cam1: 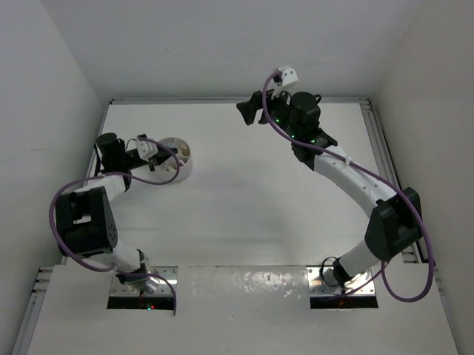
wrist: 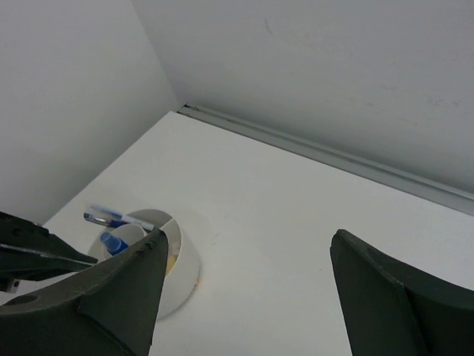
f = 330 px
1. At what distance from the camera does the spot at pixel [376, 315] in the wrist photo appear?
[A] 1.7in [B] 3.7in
B
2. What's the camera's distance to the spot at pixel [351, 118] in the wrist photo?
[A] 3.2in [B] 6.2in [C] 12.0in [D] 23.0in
D
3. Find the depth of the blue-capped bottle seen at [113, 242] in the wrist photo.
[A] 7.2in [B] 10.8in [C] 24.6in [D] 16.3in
D
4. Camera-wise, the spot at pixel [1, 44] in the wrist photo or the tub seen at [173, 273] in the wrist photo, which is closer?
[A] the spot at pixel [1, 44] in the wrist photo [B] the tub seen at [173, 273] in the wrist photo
B
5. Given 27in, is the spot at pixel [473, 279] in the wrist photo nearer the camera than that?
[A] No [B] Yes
B
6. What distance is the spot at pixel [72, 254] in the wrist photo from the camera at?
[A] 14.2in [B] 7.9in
A
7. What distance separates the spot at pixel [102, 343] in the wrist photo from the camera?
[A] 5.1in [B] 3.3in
B
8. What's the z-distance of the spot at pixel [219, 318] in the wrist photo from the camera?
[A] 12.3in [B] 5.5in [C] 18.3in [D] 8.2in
C
